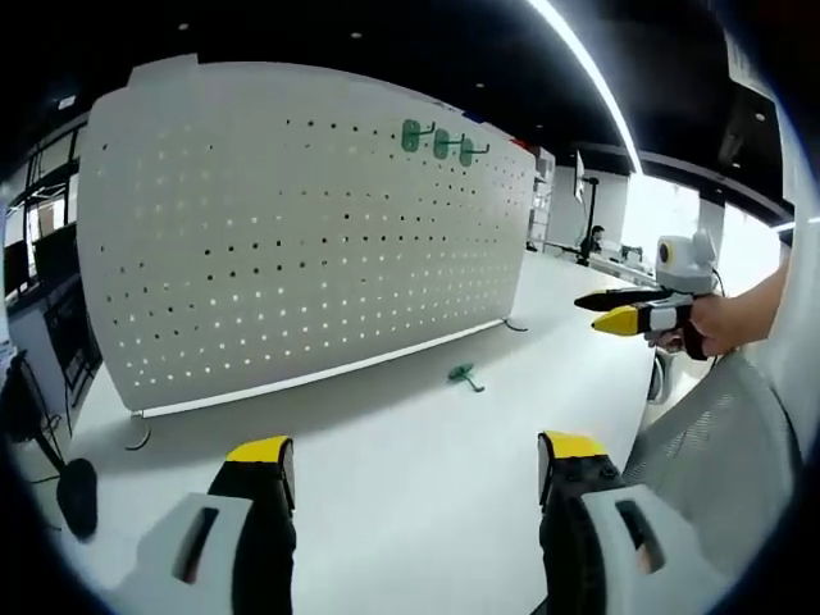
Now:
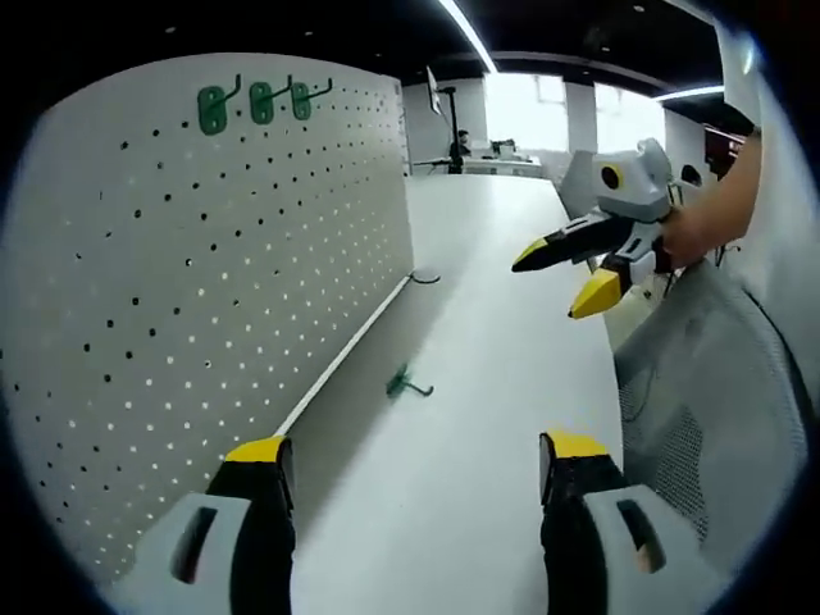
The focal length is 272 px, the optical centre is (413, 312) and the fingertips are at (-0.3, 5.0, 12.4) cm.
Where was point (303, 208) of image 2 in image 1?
[445, 227]
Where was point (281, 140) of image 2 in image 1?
[447, 174]
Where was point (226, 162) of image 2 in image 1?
[410, 172]
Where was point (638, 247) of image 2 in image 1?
[664, 303]
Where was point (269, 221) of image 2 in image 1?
[420, 226]
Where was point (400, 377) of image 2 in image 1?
[464, 370]
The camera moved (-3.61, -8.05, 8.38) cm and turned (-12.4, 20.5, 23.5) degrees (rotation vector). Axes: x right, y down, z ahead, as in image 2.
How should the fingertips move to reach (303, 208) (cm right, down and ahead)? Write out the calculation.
In image 1: (445, 227)
Lens distortion: too large to triangulate
Estimated depth ≈ 24.5 cm
Right of the camera ≈ -11.2 cm
Down from the camera ≈ -10.6 cm
From the fingertips = (right, down, depth) - fingertips = (-11.2, -10.6, 24.5) - (-0.3, 5.0, 12.4) = (-10.9, -15.6, 12.1) cm
Is that point where the fingertips would close? no
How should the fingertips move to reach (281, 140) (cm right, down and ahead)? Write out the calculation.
In image 1: (447, 174)
Lens distortion: too large to triangulate
Estimated depth ≈ 19.3 cm
Right of the camera ≈ -12.3 cm
Down from the camera ≈ -16.1 cm
From the fingertips = (right, down, depth) - fingertips = (-12.3, -16.1, 19.3) - (-0.3, 5.0, 12.4) = (-12.0, -21.1, 6.9) cm
Is that point where the fingertips would close? no
